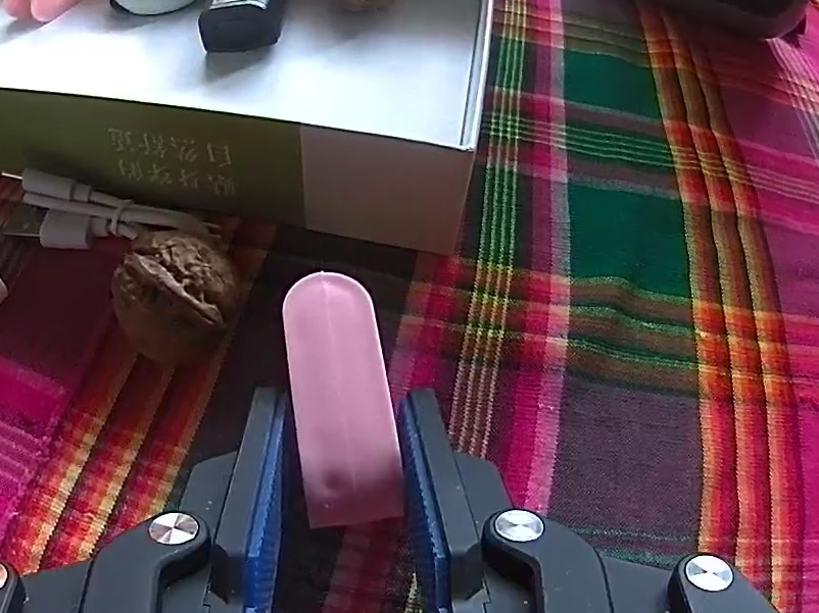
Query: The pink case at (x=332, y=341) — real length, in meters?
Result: 0.047 m.
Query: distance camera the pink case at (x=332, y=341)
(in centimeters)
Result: 11.4 cm.
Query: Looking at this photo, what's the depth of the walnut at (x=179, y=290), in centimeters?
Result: 12.3 cm.
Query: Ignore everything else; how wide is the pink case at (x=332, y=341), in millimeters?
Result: 17 mm.
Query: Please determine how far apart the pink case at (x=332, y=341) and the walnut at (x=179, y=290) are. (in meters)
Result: 0.033 m.
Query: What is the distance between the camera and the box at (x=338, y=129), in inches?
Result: 5.1 in.
